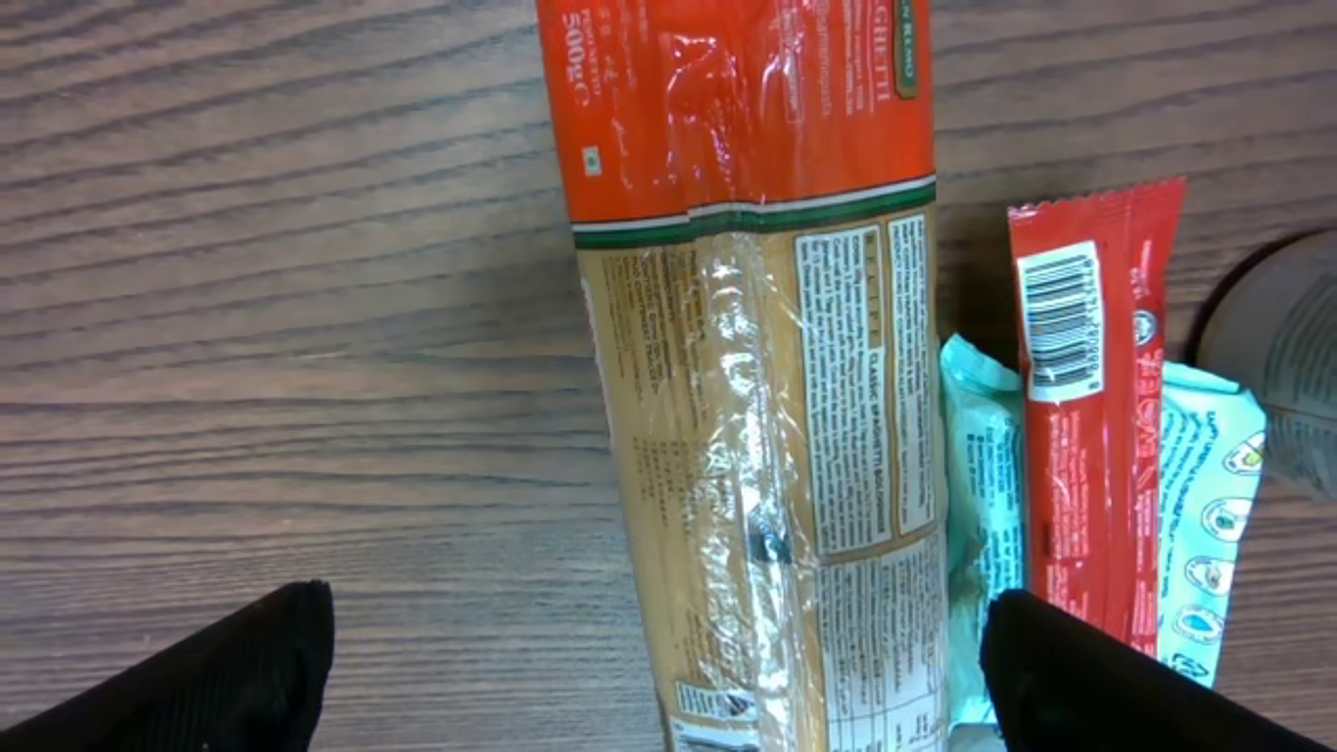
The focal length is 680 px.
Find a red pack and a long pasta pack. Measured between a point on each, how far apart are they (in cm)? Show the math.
Red pack: pixel (1087, 437), depth ≈ 14.6 cm
Long pasta pack: pixel (755, 314), depth ≈ 13.9 cm
Offset across the image ≈ 7.7 cm
Depth offset = 14.6 - 13.9 = 0.7 cm
Straight-line distance = √(offset across the image² + depth offset²) = √(7.7² + 0.7²) = 7.7 cm
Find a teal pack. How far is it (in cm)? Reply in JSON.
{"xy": [1200, 521], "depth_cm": 16.7}
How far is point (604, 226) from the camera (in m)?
0.14
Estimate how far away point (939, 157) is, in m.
0.17
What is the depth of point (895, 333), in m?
0.14
